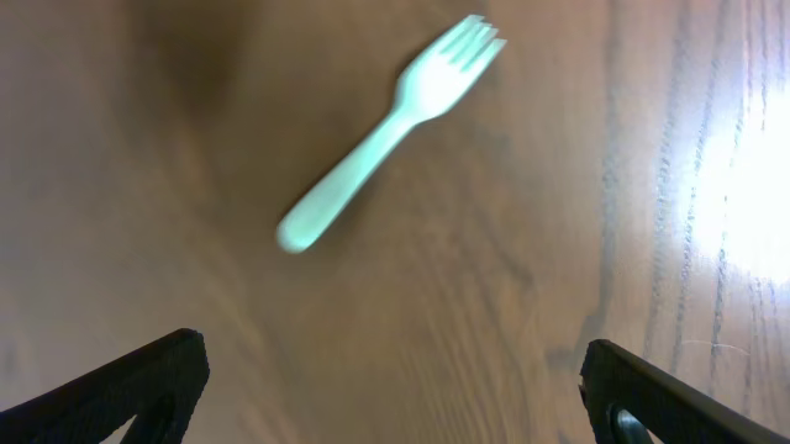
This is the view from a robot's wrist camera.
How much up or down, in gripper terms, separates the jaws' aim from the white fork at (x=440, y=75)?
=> Up by 5.5 cm
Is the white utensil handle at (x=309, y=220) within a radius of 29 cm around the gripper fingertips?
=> Yes
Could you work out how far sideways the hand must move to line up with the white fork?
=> Right by 2.2 cm
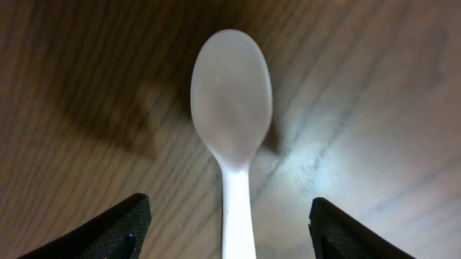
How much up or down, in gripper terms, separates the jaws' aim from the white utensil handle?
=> Down by 3.2 cm
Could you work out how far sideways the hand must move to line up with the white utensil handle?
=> Right by 0.5 cm
